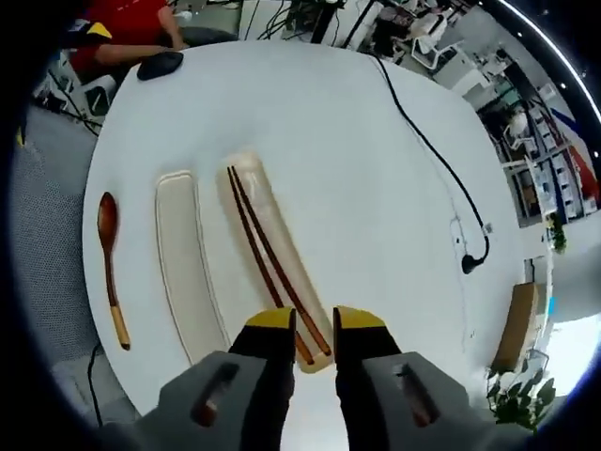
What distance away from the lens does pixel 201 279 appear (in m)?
0.173

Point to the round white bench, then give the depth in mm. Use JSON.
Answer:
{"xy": [311, 132], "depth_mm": 252}

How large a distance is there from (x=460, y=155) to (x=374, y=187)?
33.5cm

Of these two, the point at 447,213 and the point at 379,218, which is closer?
the point at 379,218

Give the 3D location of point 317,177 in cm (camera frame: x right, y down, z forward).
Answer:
(0.9, -5.2, 23.8)

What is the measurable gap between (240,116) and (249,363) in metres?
0.266

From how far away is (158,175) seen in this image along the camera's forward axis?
0.182m

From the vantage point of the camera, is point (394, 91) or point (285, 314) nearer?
point (285, 314)

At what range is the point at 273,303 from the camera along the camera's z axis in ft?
0.615

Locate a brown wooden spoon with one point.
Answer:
[108,263]

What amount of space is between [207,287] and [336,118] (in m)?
0.282

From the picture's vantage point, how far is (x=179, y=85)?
214 millimetres

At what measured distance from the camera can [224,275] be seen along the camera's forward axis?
18.2 centimetres

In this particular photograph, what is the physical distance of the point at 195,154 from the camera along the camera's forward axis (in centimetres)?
20.1

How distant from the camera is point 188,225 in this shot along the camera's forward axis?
18.2 cm

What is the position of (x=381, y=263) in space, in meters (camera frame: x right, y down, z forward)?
(0.090, 0.055, 0.235)

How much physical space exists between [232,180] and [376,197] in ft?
0.595

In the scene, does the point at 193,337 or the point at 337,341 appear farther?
the point at 193,337

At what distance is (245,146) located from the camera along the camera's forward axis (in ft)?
0.725
